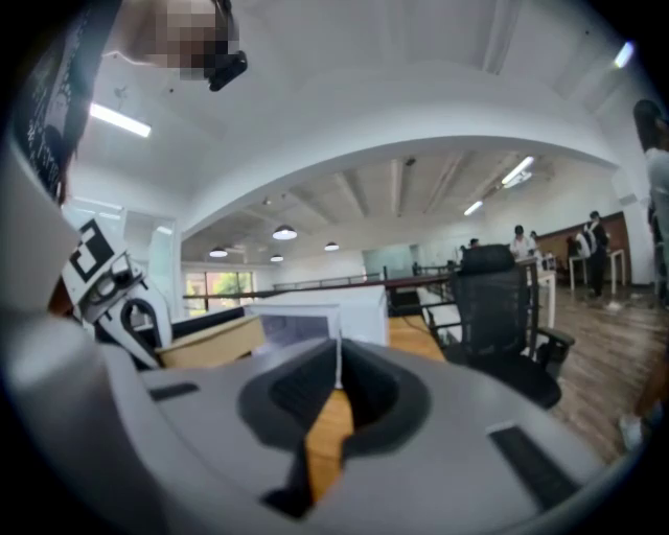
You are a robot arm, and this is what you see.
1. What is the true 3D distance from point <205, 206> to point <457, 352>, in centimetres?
Looks like 343.7 cm.
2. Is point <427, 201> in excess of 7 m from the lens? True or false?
False.
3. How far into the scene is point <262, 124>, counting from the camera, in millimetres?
About 1641 mm from the camera.
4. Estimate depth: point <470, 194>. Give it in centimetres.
371.1 cm from the camera.
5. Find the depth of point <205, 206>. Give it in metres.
The camera is 2.023 m from point <205, 206>.
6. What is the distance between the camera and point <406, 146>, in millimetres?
Around 1168 mm.
